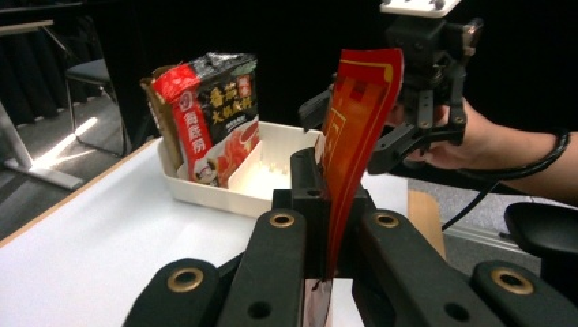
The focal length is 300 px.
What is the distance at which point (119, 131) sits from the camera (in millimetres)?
1913

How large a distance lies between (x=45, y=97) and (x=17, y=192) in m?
0.912

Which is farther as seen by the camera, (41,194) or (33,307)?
(41,194)

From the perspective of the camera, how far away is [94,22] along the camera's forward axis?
1196 mm

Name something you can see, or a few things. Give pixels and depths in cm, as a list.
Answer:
- tray (232,195): 41.0 cm
- pouch (357,116): 7.5 cm

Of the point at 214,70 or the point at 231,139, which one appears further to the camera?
the point at 231,139

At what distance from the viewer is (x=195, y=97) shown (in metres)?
0.384

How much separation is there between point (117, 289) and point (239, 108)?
0.279m

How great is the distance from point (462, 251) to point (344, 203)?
4.664 ft

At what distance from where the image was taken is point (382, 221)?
0.076m

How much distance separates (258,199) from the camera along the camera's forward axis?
0.401m

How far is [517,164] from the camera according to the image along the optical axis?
323 mm

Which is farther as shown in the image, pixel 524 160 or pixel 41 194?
pixel 41 194

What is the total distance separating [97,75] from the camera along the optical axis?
4.885 ft

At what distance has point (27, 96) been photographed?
194.1cm

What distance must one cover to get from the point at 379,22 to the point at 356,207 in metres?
1.015

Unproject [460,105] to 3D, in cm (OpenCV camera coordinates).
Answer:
(13.0, -4.5, 22.5)

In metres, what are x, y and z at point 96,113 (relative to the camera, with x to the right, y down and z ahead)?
(-1.387, -0.360, 2.110)
